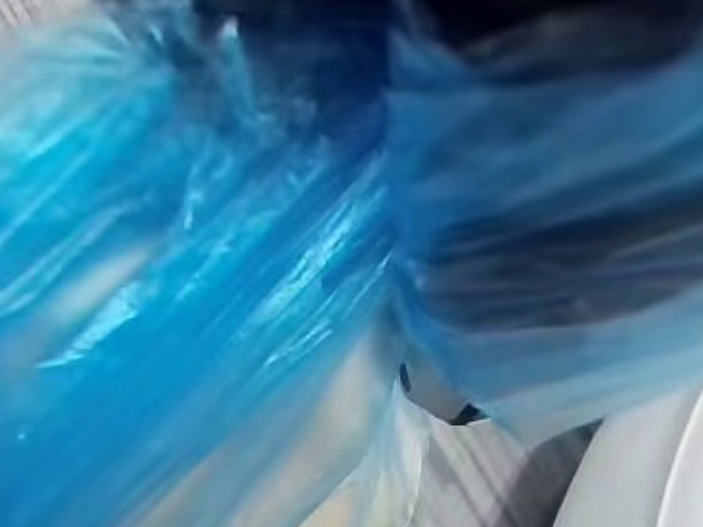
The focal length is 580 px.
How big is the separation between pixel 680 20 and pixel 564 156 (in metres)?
0.01

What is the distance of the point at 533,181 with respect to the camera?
59mm

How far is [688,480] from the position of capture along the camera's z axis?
0.56 meters

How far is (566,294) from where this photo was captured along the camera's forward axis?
0.06 m

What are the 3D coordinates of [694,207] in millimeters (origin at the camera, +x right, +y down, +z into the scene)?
(34, -6, 53)

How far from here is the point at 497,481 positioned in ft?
2.72

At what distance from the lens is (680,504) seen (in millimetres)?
540

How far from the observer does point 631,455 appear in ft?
2.17

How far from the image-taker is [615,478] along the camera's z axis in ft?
2.14

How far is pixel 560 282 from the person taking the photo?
0.204 feet

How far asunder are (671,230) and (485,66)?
0.03 metres

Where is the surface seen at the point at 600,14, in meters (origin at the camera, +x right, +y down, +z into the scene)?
(0.022, -0.022, 0.050)

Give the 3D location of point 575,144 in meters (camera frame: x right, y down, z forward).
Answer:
(0.022, -0.012, 0.056)

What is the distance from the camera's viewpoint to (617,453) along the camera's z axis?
68.7cm
